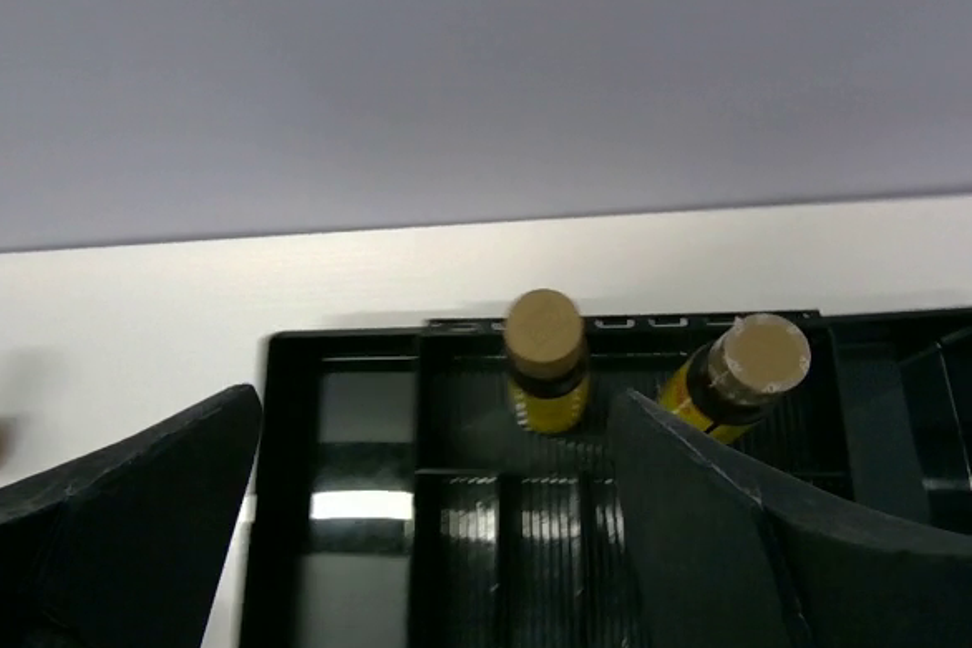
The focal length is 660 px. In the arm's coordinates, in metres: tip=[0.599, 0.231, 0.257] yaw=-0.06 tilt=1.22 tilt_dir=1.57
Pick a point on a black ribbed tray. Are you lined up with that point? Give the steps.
Black ribbed tray: pixel (438, 572)
Going straight down, the gripper lands at: (521, 489)
Error right in the image ≈ -0.046 m
Error up in the image ≈ -0.044 m
Image right, in the arm's axes = (cos(yaw), sin(yaw)) = (cos(-0.06), sin(-0.06)) = (0.998, -0.060)
Image up, in the arm's axes = (-sin(yaw), cos(yaw)) = (0.060, 0.998)
Move = error right · image right + error up · image up = -0.046 · (0.998, -0.060) + (-0.044) · (0.060, 0.998) = (-0.049, -0.041) m
Goal = tip + move = (0.599, 0.231) + (-0.049, -0.041) = (0.550, 0.190) m
Length of the move = √((-0.049)² + (-0.041)²) = 0.064 m
Lined up (within 0.02 m)? 0.064 ≥ 0.02, so no
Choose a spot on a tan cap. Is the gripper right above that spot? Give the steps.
Tan cap: pixel (546, 325)
Going straight down, the gripper lands at: (521, 489)
Error right in the image ≈ 0.023 m
Error up in the image ≈ 0.043 m
Image right, in the arm's axes = (cos(yaw), sin(yaw)) = (cos(-0.06), sin(-0.06)) = (0.998, -0.060)
Image up, in the arm's axes = (-sin(yaw), cos(yaw)) = (0.060, 0.998)
Move = error right · image right + error up · image up = 0.023 · (0.998, -0.060) + 0.043 · (0.060, 0.998) = (0.026, 0.042) m
Goal = tip + move = (0.599, 0.231) + (0.026, 0.042) = (0.625, 0.273) m
Length of the move = √(0.026² + 0.042²) = 0.049 m
Lined up (within 0.02 m)? 0.049 ≥ 0.02, so no
